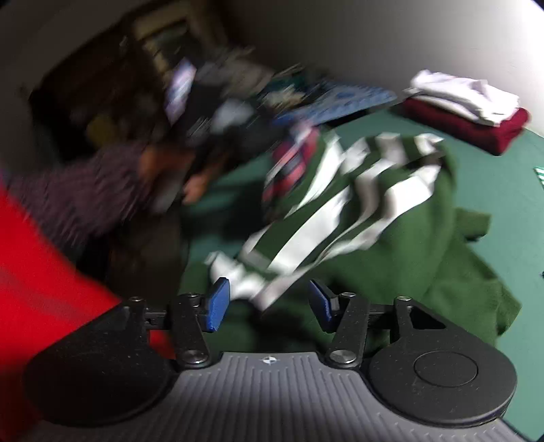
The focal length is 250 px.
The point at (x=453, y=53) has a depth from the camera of 425 mm.
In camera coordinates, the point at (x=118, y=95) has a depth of 2210 mm.
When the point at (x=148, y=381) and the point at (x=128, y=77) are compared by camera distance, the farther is the point at (x=128, y=77).
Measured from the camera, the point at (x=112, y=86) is 2129 mm away.
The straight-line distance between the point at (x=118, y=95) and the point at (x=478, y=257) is 3159 mm.
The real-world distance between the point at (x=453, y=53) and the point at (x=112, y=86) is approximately 3032 mm.
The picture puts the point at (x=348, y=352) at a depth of 59 mm.
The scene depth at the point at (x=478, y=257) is 210 mm.
